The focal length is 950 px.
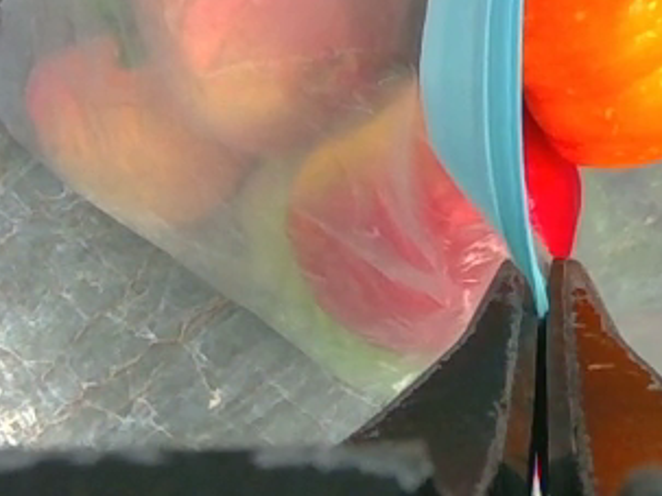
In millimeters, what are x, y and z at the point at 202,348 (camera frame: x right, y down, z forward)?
(-43, 35, 364)

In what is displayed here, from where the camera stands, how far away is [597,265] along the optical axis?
392 millimetres

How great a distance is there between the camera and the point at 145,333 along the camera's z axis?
36.0 cm

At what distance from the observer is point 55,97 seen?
345 millimetres

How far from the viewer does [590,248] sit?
39.1 cm

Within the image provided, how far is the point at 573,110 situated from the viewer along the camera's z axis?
0.199m

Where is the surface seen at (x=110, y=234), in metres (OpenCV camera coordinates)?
(-0.073, -0.006, 0.356)

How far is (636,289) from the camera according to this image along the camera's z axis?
0.396 meters

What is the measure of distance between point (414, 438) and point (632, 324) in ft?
1.100

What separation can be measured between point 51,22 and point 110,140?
0.047 m

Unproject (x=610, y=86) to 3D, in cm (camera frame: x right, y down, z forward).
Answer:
(5.8, -3.4, 19.1)

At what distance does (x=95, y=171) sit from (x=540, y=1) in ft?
0.651

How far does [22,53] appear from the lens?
1.143ft

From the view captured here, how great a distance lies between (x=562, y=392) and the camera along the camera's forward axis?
95 millimetres

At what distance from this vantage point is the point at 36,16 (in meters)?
0.348
